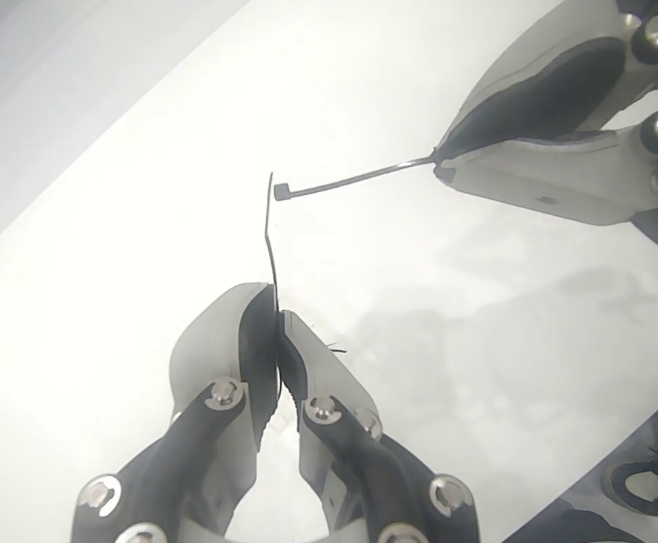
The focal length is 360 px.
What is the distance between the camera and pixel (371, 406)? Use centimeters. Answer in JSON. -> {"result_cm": 9.0}
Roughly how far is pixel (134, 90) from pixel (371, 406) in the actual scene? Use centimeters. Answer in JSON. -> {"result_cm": 170.8}
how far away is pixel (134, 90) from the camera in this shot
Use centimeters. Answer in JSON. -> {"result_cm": 139.8}
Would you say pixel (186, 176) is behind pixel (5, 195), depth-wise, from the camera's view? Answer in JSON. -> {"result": false}
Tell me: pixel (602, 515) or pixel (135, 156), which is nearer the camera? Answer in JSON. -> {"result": "pixel (135, 156)"}
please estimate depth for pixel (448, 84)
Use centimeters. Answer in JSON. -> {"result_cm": 39.3}
